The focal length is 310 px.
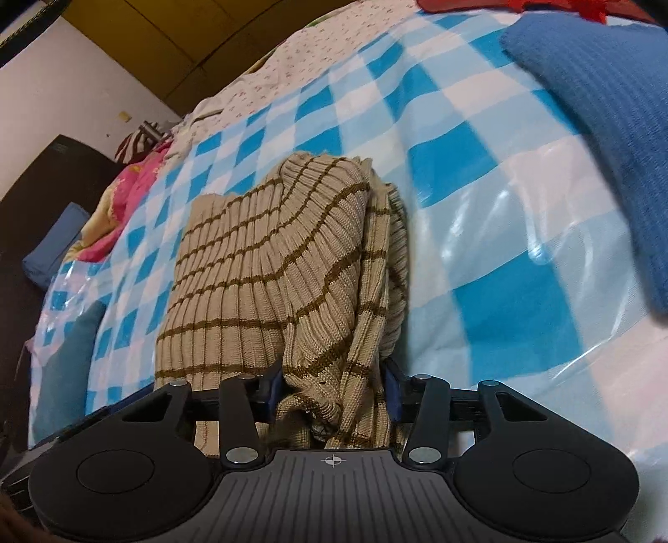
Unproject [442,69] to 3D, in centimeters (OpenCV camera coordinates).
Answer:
(9.3, -19.0, 20.9)

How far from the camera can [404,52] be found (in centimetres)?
25.9

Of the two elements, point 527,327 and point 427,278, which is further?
point 427,278

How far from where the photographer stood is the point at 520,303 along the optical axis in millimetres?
117

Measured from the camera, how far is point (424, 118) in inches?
7.95

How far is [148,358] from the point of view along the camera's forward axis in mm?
282

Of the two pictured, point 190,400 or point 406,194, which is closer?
point 190,400

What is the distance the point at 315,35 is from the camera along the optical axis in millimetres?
608

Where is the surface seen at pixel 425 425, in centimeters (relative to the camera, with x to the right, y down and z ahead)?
(2.2, 3.3, 6.8)

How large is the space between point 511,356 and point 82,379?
0.583 metres

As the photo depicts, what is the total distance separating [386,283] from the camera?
0.127 meters

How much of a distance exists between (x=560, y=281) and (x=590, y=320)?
0.022m

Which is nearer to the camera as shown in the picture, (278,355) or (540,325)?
(540,325)

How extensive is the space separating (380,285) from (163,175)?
0.614 metres

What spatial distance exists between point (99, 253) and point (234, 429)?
3.092 feet

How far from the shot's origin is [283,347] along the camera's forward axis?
0.137m

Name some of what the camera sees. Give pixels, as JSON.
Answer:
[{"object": "folded blue knit", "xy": [606, 112]}]

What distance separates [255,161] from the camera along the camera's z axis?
13.76 inches
